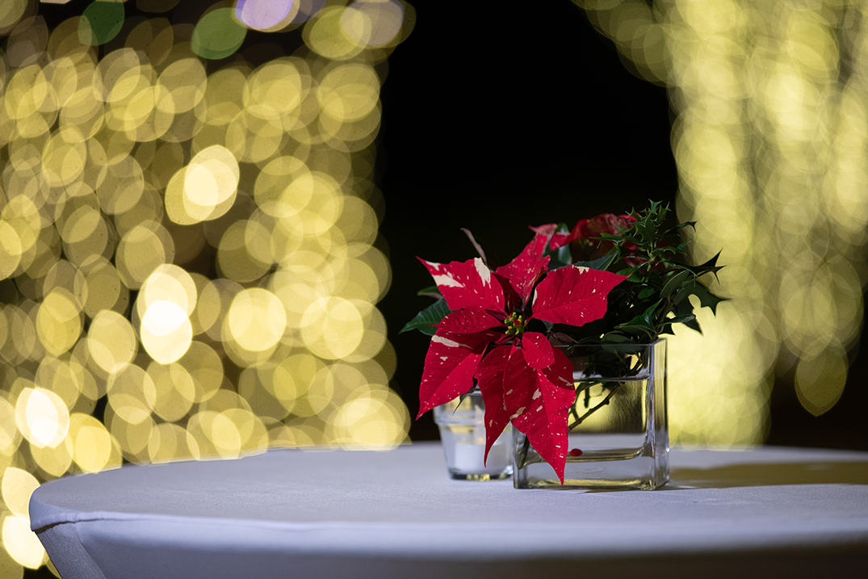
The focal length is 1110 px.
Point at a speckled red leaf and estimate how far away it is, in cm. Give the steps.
Pixel: (542, 404)
Edges: (522, 350), (560, 482)
Size in the image = √((560 - 522)² + (482 - 350)²) = 137 px
Physical size ≈ 8.7 cm
Depth = focal length · physical size / size in the image = 1110 · 8.7 / 137 = 70.5 cm
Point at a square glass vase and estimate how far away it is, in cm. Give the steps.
Pixel: (610, 423)
Edges: (564, 487), (664, 341)
Size in the image = √((664 - 564)² + (487 - 341)²) = 177 px
Physical size ≈ 11.7 cm
Depth = focal length · physical size / size in the image = 1110 · 11.7 / 177 = 73.4 cm
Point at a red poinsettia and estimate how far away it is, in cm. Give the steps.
Pixel: (509, 342)
Edges: (486, 456), (534, 229)
Size in the image = √((534 - 486)² + (456 - 229)²) = 232 px
Physical size ≈ 14.9 cm
Depth = focal length · physical size / size in the image = 1110 · 14.9 / 232 = 71.3 cm
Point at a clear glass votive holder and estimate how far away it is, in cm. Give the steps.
Pixel: (471, 440)
Edges: (450, 401), (494, 479)
Size in the image = √((494 - 450)² + (479 - 401)²) = 90 px
Physical size ≈ 6.6 cm
Depth = focal length · physical size / size in the image = 1110 · 6.6 / 90 = 81.4 cm
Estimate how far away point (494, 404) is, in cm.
70.5
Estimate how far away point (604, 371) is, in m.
0.737
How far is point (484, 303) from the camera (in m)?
0.726
